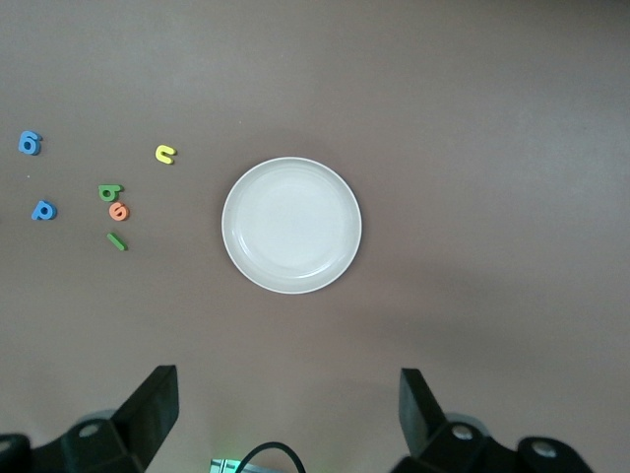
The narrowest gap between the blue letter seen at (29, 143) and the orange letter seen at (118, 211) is 125 mm.
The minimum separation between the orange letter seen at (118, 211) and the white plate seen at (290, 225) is 143 mm.
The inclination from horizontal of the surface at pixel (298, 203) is 1 deg.
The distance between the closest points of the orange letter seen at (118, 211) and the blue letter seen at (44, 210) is 83 mm.
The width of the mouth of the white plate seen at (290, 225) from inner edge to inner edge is 188 mm.
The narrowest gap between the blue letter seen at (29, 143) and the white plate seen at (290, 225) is 281 mm.
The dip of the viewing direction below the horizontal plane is 77 deg.
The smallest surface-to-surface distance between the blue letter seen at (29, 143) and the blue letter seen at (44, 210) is 69 mm.
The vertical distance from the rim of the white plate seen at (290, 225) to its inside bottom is 17 mm.
